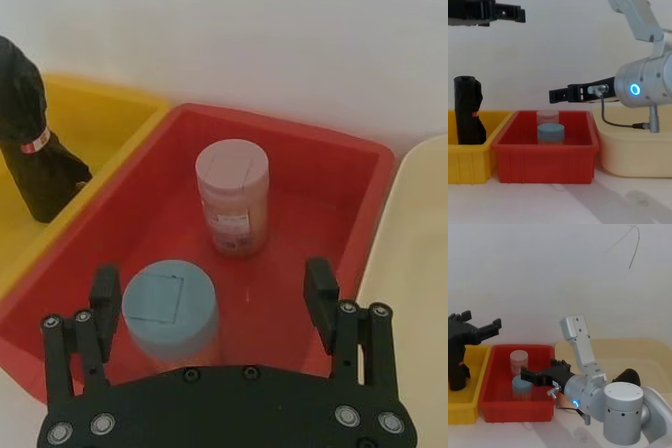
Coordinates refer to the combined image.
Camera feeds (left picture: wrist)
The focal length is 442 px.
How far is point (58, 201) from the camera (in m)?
0.374
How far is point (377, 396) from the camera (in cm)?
10.4
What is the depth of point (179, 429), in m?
0.098
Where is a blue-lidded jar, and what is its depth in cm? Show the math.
Location: (167, 308)
Edge pixels: (170, 260), (170, 360)
Size in the image = 360 - 260 = 100 px
Actual size ~ 5.1 cm
Depth = focal length * actual size / size in the image = 442 * 5.1 / 100 = 22.5 cm
